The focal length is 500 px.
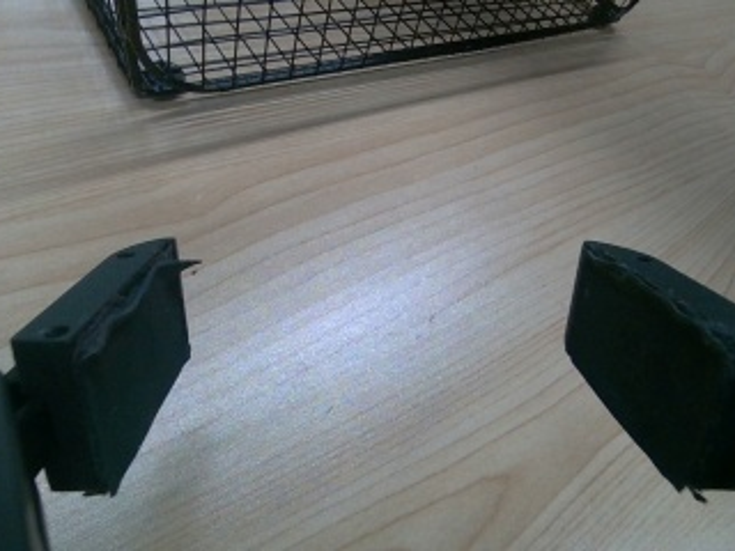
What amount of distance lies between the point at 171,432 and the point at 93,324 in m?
0.073

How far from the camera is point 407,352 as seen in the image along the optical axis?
0.165 m

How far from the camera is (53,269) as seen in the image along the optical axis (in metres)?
0.147

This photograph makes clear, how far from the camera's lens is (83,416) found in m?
0.067

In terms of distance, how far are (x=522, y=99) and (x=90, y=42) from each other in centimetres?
20.7

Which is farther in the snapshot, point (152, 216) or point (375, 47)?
point (375, 47)

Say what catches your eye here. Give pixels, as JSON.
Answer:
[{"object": "wire basket", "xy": [148, 70]}]

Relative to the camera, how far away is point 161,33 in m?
0.215

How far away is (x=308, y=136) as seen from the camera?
207 millimetres

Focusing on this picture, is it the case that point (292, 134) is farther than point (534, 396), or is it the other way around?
point (292, 134)

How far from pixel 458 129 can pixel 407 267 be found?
0.290 feet

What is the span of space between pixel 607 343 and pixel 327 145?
0.474 feet

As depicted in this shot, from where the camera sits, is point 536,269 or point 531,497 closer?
point 531,497

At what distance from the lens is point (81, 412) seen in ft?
0.219

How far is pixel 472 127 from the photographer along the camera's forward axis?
24.0 centimetres

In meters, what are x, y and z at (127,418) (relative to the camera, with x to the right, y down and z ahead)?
(-0.038, 0.023, 0.078)

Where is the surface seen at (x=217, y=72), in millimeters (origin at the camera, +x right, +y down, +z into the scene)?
(-65, -88, 212)

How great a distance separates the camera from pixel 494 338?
17.8 centimetres
